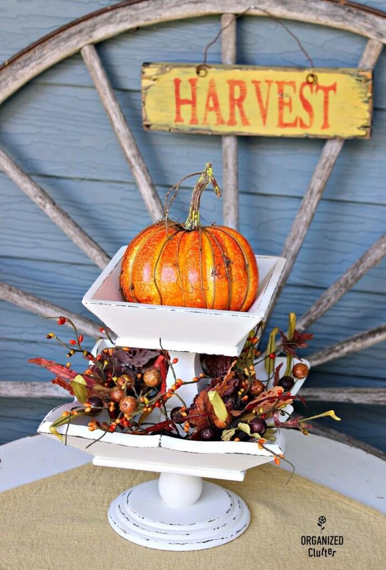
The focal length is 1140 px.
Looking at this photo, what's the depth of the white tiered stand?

~1.38 m

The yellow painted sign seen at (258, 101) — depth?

~1.77 m

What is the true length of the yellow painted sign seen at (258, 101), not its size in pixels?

~0.35 m

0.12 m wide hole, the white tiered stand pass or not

no

